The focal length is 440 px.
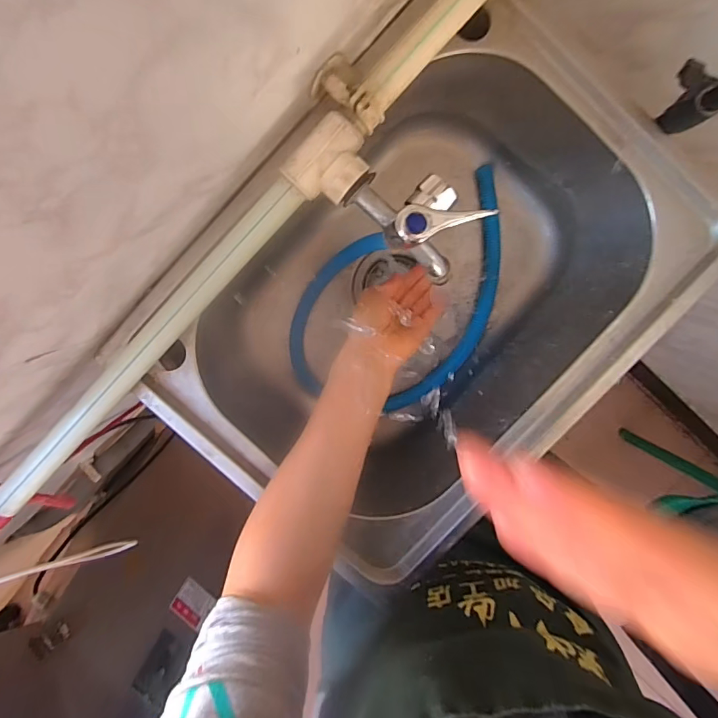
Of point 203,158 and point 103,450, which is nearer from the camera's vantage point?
point 203,158

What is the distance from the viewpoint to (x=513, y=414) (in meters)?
0.43

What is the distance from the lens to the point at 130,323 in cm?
36.6

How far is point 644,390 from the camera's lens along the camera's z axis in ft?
4.19

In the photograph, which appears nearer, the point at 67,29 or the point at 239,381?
the point at 67,29

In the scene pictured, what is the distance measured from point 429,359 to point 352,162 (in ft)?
0.99

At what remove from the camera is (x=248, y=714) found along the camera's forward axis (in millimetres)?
247

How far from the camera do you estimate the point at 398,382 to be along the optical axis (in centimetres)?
55.8

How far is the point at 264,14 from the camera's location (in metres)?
0.20

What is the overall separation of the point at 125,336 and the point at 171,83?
24.3cm

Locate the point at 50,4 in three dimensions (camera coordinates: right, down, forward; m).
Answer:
(-0.091, -0.105, 0.114)

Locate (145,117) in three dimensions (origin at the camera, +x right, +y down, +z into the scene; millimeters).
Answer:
(-99, -112, 187)

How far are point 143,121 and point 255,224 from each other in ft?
0.45

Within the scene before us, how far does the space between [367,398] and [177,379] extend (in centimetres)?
16.8

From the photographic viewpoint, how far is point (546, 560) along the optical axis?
0.19 metres

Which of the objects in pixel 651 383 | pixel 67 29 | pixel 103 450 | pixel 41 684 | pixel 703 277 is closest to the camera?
pixel 67 29

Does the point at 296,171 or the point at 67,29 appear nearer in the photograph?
the point at 67,29

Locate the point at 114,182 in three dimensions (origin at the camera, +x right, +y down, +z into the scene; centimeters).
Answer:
(-12.5, -9.1, 20.9)

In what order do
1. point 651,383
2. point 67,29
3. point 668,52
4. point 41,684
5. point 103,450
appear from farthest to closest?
point 651,383 > point 103,450 > point 41,684 > point 668,52 > point 67,29

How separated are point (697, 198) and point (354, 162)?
30.3 centimetres

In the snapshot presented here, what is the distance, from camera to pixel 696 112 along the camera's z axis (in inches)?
13.06

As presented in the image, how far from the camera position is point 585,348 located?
0.41m

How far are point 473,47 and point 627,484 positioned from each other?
1.20 m
